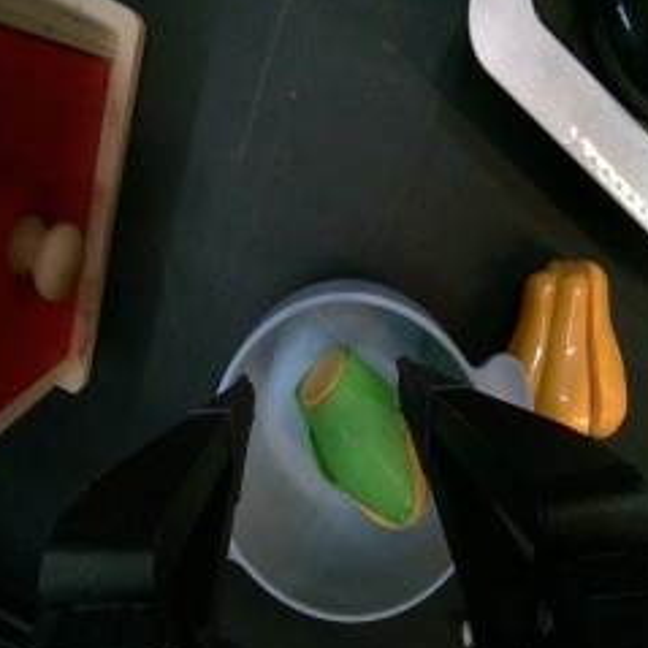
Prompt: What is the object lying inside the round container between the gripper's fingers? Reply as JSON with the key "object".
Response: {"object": "toy ear of corn"}

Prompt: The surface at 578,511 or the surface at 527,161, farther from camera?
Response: surface at 527,161

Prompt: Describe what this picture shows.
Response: A gripper reaches over a grey bowl holding a toy ear of corn on a dark surface, with an orange squash-like toy to the right and a red and wooden object with a knob to the left.

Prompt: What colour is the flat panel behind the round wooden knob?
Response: Red

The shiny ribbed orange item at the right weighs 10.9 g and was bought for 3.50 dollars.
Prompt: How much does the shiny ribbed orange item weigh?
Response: 10.9 g

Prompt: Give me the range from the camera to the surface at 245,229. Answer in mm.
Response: 229

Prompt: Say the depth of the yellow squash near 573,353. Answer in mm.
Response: 198

